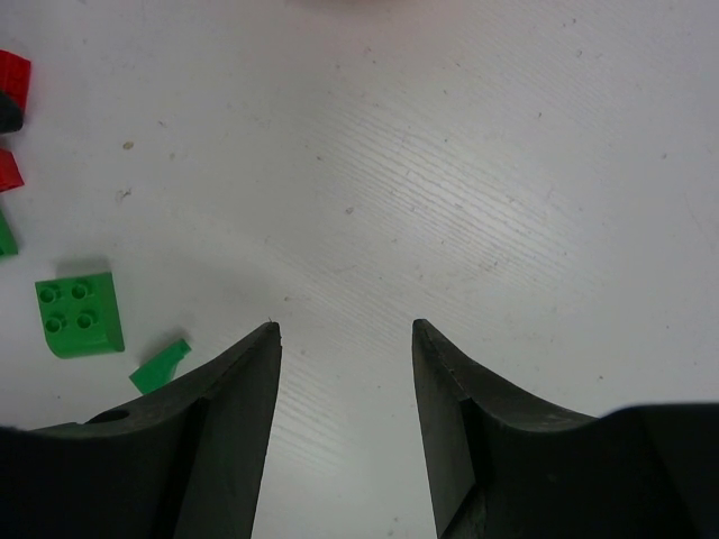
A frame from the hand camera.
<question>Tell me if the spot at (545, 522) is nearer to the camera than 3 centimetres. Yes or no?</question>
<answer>no</answer>
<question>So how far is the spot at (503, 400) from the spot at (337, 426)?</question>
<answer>The direct distance between the spot at (503, 400) and the spot at (337, 426) works out to 21.4 centimetres.</answer>
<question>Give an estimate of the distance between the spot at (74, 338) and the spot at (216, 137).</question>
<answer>The distance of the spot at (74, 338) from the spot at (216, 137) is about 13.5 centimetres.</answer>
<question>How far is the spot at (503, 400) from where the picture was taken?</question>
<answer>The picture puts the spot at (503, 400) at a depth of 8.0 centimetres.</answer>
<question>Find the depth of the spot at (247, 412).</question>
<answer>The scene depth at the spot at (247, 412) is 10.4 centimetres.</answer>
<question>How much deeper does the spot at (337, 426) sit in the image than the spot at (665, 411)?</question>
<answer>From the viewpoint, the spot at (337, 426) is farther than the spot at (665, 411) by approximately 24.3 centimetres.</answer>
